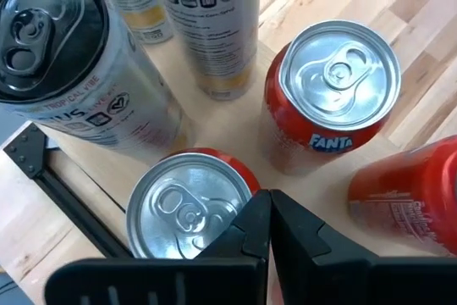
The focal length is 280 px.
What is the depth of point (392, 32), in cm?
41.9
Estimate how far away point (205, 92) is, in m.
0.245
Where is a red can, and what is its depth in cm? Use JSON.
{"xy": [431, 195], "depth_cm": 12.4}
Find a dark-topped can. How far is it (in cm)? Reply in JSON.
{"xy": [63, 68], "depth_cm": 9.1}
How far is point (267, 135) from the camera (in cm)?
18.0
